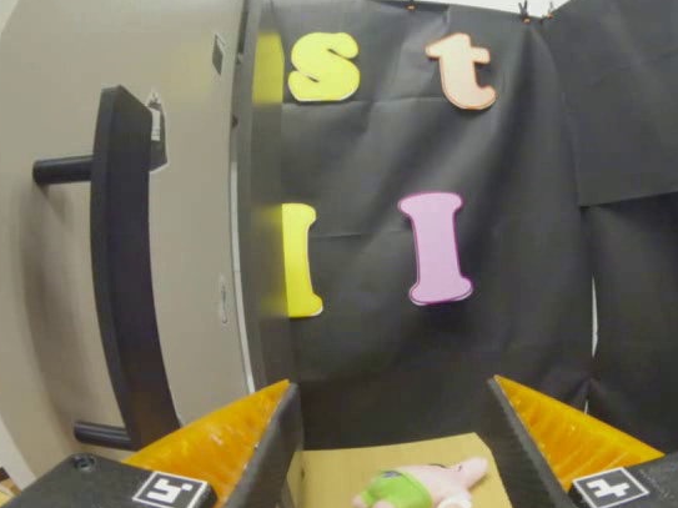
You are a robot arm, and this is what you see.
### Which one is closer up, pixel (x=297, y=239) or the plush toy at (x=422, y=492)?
The plush toy at (x=422, y=492).

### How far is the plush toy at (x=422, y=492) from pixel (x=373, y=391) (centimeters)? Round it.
Approximately 41 cm.

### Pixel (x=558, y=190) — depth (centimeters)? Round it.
Approximately 96 cm.

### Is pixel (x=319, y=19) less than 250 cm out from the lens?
Yes.

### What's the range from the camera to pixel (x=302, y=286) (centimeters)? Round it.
Approximately 98 cm.

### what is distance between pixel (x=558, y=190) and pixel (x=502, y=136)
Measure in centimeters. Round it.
Approximately 23 cm.

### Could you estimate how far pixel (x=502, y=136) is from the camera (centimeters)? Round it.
Approximately 97 cm.

